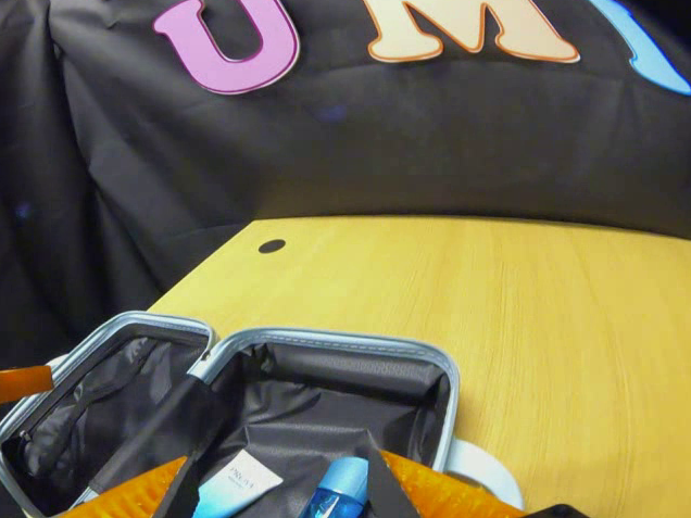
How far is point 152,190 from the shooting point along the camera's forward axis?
0.762 metres

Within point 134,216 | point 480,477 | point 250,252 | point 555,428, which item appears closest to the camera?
point 480,477

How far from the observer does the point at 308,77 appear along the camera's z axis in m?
0.548

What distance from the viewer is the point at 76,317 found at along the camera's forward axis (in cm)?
76.1

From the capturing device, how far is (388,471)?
0.116 m

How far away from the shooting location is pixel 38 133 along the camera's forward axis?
545 mm

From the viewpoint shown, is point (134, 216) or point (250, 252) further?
point (134, 216)

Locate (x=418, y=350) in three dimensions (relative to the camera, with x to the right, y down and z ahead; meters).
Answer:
(0.065, 0.085, 0.285)

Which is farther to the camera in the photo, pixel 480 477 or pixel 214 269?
pixel 214 269

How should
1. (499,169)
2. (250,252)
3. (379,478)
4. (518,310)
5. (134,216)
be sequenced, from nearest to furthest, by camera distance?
(379,478) → (518,310) → (499,169) → (250,252) → (134,216)

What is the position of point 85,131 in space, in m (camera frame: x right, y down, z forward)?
(-0.623, -0.410, 0.656)

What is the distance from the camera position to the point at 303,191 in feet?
2.263

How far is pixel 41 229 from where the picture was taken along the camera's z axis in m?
0.606

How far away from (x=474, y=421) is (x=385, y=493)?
0.729ft

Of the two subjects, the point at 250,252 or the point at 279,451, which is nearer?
the point at 279,451

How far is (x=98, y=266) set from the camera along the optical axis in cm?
75.6

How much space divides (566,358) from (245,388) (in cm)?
37.4

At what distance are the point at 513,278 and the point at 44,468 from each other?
0.701 metres

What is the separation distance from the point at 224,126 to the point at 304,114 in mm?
175

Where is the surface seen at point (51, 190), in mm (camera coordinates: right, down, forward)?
(-675, -227, 604)

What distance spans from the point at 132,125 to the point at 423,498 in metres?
0.904

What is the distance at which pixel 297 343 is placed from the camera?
0.324 meters

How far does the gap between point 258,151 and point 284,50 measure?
243 mm
